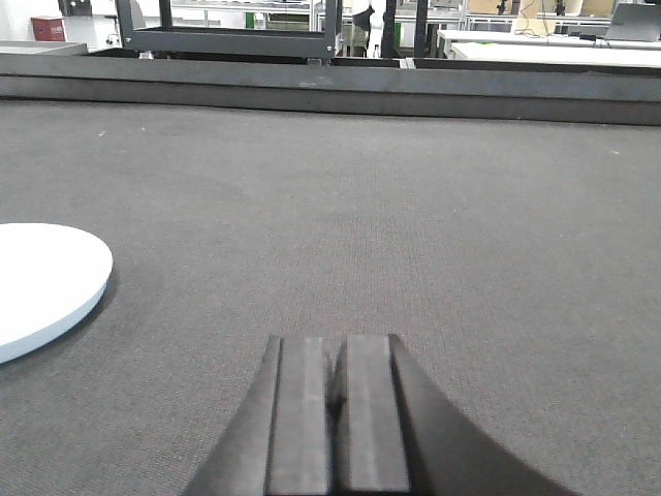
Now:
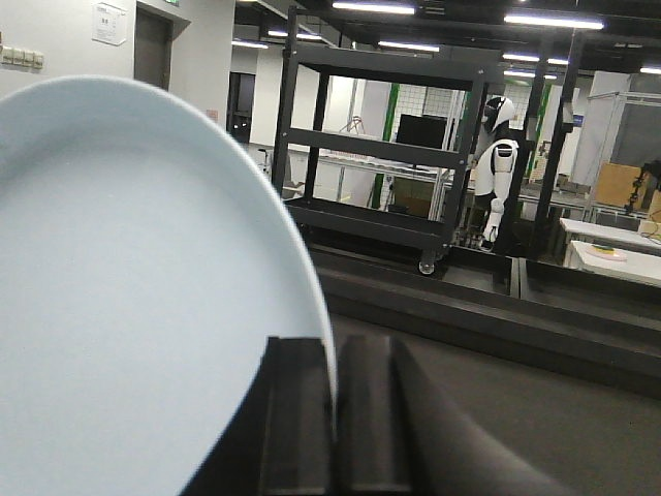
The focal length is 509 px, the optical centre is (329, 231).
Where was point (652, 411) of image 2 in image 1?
[555, 129]
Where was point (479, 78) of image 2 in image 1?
out of view
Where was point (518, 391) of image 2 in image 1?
[427, 134]
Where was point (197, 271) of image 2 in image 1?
out of view
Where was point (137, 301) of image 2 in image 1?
out of view
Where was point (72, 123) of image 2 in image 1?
out of view
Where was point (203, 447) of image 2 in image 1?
out of view
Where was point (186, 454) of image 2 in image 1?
out of view
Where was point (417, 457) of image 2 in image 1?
on the gripper
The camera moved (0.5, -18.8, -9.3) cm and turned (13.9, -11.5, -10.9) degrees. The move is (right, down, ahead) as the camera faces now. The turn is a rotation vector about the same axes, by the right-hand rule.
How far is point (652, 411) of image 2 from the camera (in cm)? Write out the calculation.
Match in image 1: (555, 129)
Lens distortion: small
With the camera's turn undone = (555, 129) rotated by (-13.9, 11.5, 10.9) degrees = (694, 309)
Shift in y = 309 − 411 = -102 px
Pixels from centre = 309 − 231 = 78 px
Depth = (focal length × move down − pixels from centre × move ahead) ÷ shift = (509 × (-18.8) − 78 × (-9.3)) ÷ (-102) = (-9569.2 − (-725.4)) ÷ (-102) = -8843.8 ÷ (-102) = 86.7 cm
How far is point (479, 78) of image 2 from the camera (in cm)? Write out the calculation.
Match in image 1: out of view, so can't triangulate
Estimated depth ≈ 174.5 cm
